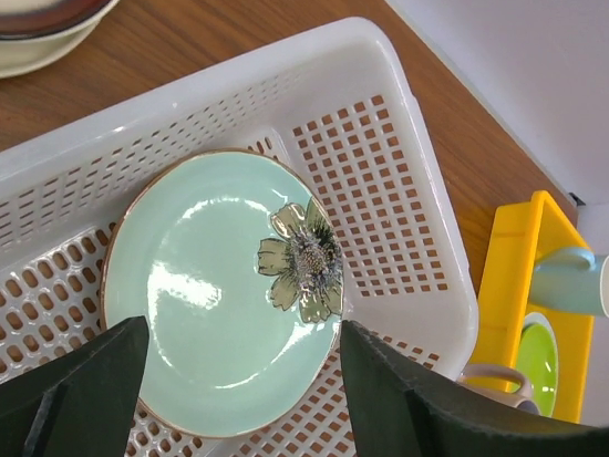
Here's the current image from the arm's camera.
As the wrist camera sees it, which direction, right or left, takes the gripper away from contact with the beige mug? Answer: Left
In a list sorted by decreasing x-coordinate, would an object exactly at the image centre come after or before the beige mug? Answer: After
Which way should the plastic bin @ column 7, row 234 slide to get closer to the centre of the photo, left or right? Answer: Right
